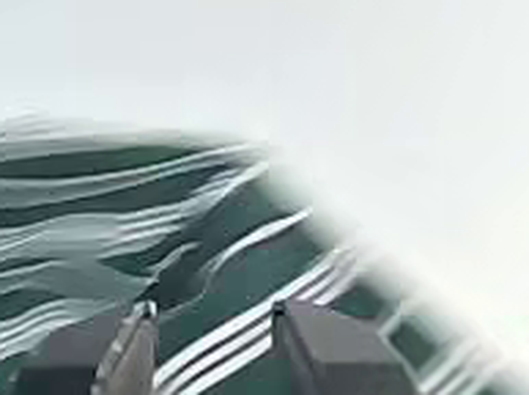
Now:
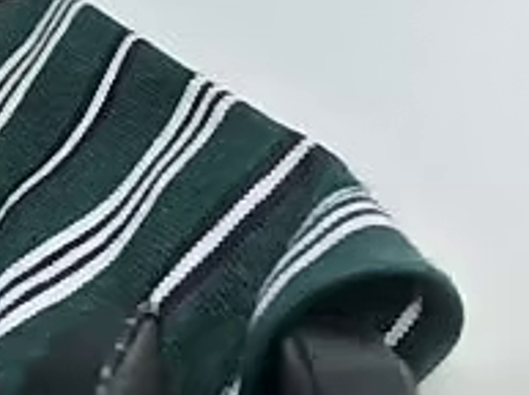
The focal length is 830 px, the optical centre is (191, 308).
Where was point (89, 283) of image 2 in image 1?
out of view
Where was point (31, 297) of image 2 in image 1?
out of view
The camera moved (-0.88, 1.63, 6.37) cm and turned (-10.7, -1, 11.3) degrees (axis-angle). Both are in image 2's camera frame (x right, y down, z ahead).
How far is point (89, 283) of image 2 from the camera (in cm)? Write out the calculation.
In image 1: out of view, so can't triangulate
Depth: about 11.7 cm
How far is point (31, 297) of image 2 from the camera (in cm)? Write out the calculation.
In image 1: out of view, so can't triangulate
Depth: about 11.9 cm
